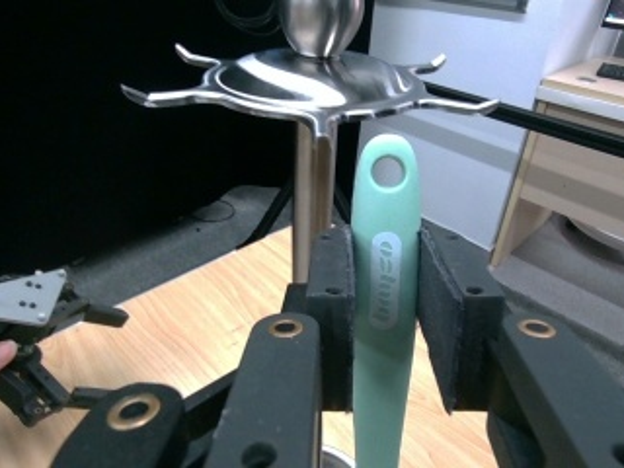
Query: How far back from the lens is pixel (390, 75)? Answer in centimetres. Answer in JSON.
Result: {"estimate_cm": 15.9}
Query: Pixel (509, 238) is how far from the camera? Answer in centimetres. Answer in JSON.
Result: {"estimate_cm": 164.3}
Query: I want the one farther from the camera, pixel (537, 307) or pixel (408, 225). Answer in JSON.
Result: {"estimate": "pixel (537, 307)"}
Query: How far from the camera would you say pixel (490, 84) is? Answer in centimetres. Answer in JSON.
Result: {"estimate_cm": 136.6}
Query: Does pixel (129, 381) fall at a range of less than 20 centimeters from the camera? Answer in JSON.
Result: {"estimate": false}
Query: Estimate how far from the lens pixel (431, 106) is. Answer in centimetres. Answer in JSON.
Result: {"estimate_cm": 15.1}
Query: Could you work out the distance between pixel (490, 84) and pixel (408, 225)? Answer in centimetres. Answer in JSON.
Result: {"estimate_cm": 147.8}
